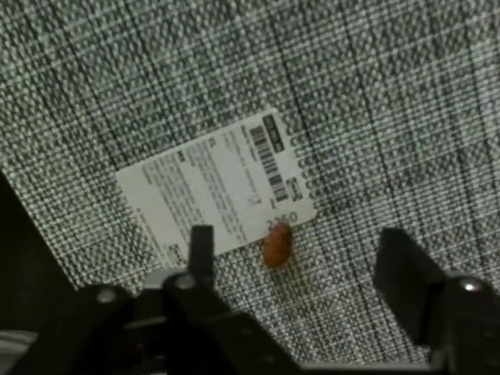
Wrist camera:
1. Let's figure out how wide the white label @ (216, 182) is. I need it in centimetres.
6.3
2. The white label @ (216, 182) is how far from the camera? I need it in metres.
0.178
